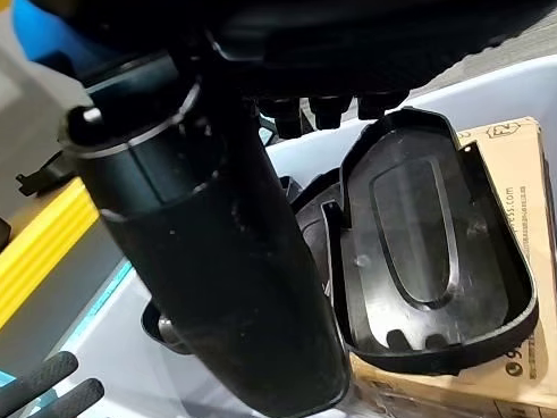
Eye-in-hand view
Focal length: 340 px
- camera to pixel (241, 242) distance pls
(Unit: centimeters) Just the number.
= 6.6
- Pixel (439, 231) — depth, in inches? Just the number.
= 9.3
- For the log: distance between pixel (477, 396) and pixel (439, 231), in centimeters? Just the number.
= 10.4
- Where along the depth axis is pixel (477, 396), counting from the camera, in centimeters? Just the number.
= 19.2
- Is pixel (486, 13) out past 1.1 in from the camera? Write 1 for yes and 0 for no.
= 1
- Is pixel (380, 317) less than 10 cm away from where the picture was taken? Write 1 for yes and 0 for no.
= 0
